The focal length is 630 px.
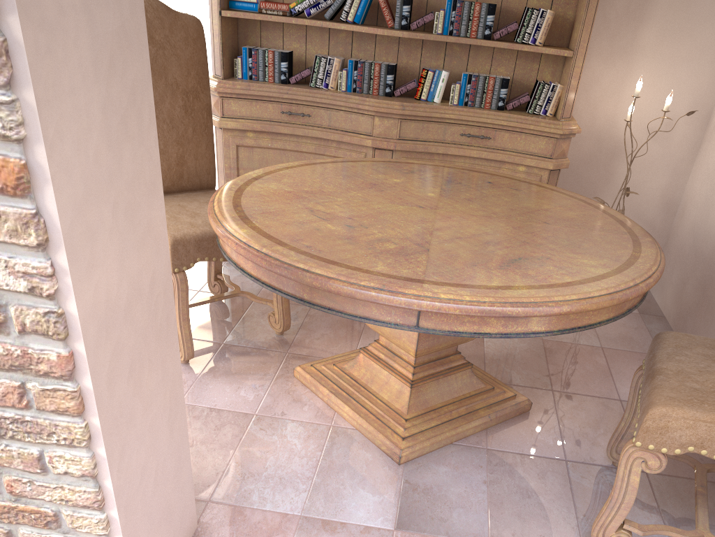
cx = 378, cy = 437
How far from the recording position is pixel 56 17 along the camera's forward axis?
2.94 feet

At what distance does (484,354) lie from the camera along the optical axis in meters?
2.94

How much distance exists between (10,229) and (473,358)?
2.16m

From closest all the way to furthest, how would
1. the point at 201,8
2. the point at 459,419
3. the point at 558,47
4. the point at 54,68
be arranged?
the point at 54,68 → the point at 459,419 → the point at 558,47 → the point at 201,8

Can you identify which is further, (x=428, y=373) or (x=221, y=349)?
(x=221, y=349)

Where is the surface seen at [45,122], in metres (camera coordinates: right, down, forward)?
(-0.48, -0.45, 0.91)

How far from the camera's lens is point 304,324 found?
301 centimetres

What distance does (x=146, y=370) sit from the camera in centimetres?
136

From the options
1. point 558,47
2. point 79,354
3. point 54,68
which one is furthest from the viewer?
point 558,47

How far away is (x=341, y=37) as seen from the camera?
3.25 meters

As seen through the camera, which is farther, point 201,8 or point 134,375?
point 201,8

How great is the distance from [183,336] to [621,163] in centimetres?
255

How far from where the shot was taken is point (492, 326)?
163 cm

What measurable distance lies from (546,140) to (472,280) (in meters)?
1.93

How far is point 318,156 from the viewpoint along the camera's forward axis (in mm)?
3388

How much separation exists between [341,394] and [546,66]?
2.12 m

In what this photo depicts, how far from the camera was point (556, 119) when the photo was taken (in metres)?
3.14

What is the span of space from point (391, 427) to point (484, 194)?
0.96 metres

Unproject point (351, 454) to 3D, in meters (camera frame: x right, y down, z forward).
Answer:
(-0.10, 0.06, 2.22)

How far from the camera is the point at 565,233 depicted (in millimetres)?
2078

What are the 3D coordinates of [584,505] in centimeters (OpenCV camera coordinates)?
(69, 23, 211)

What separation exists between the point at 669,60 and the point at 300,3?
185cm
